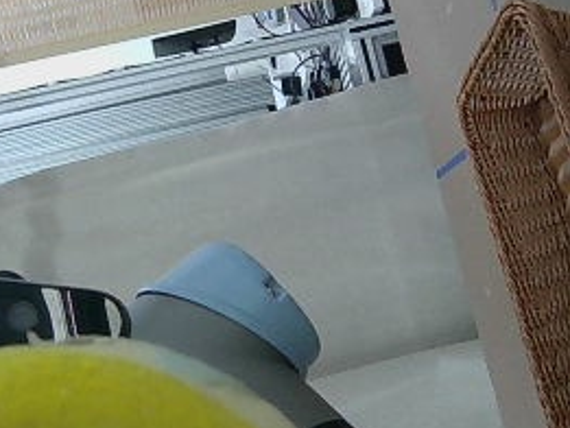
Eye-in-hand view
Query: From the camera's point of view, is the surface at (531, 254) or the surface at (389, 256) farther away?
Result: the surface at (389, 256)
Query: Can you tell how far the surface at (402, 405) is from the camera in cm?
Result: approx. 171cm
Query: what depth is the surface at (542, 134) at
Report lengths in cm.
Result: approx. 84cm
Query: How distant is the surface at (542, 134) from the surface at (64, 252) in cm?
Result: approx. 119cm
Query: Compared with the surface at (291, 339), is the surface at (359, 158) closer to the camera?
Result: no
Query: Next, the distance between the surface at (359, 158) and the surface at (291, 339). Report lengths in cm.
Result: approx. 140cm
